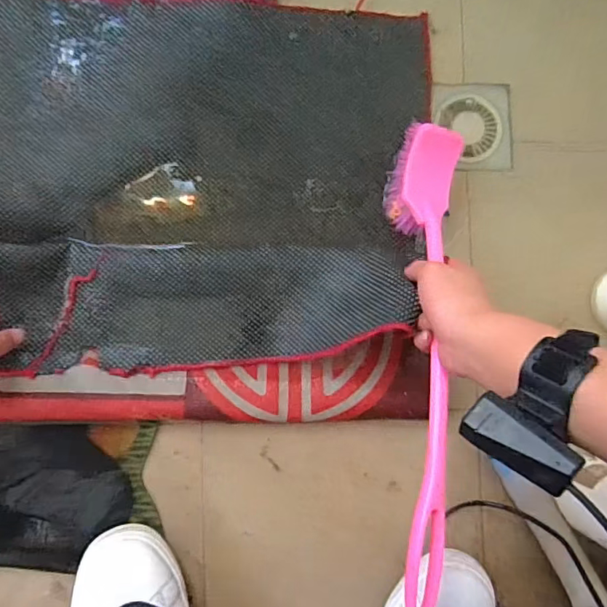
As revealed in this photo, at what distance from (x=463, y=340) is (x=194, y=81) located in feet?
1.250

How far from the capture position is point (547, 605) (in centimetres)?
52.6

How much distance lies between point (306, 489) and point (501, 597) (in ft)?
0.793

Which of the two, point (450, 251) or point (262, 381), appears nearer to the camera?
point (262, 381)

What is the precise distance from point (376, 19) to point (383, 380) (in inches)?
15.72

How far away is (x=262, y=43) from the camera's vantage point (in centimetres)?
53.9

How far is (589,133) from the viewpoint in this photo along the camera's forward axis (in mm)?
587

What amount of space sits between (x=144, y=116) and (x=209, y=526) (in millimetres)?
430

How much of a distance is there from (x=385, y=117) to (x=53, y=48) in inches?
13.90

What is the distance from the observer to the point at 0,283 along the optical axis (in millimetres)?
478

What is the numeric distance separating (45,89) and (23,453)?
0.367 m

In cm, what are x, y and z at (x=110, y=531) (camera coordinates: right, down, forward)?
(-18.5, 21.9, 47.9)

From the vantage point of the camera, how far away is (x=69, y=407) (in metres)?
0.484

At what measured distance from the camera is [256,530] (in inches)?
20.61

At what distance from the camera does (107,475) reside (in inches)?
19.80

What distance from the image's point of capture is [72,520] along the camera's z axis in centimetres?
49.1

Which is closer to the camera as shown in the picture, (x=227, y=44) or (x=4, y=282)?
(x=4, y=282)

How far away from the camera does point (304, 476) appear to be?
0.532 m

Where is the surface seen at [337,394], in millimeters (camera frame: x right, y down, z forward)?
(35, 95, 519)

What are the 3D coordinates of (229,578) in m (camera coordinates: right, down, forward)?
(-0.077, 0.285, 0.519)
